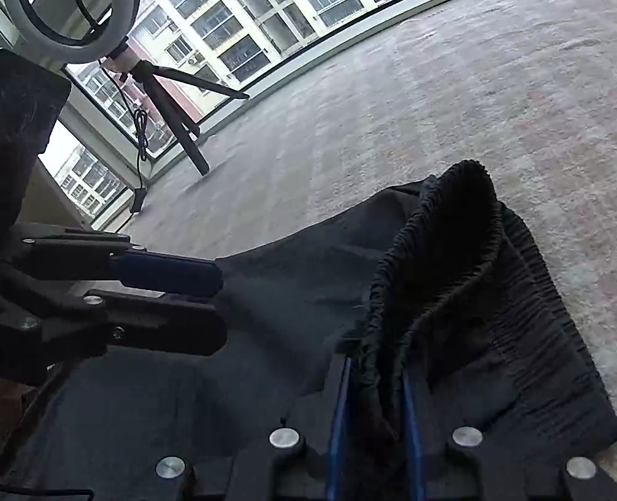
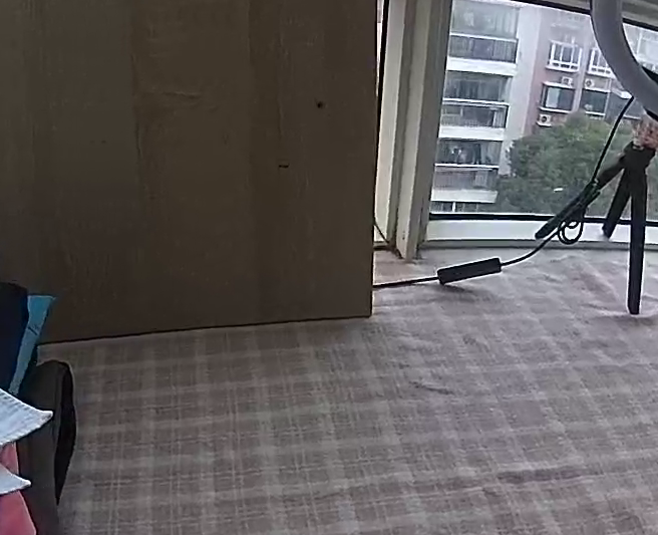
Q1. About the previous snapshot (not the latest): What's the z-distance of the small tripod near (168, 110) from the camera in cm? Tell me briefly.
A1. The camera is 47.7 cm from the small tripod near (168, 110).

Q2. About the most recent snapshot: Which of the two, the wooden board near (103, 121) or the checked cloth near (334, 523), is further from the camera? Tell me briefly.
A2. The wooden board, I'd say.

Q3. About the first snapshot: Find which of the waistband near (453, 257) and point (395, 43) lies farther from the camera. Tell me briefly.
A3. That's point (395, 43).

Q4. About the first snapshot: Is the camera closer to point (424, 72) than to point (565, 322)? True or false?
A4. false

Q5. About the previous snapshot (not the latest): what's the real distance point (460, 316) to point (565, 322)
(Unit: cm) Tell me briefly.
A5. Close to 4.4 cm.

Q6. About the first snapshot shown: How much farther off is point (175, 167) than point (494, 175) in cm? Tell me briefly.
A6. by 47.9 cm

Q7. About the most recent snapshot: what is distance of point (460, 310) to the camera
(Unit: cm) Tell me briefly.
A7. It's roughly 60.8 cm from the lens.

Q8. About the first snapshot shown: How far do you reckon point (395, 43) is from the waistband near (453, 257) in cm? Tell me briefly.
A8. Just about 42.2 cm.

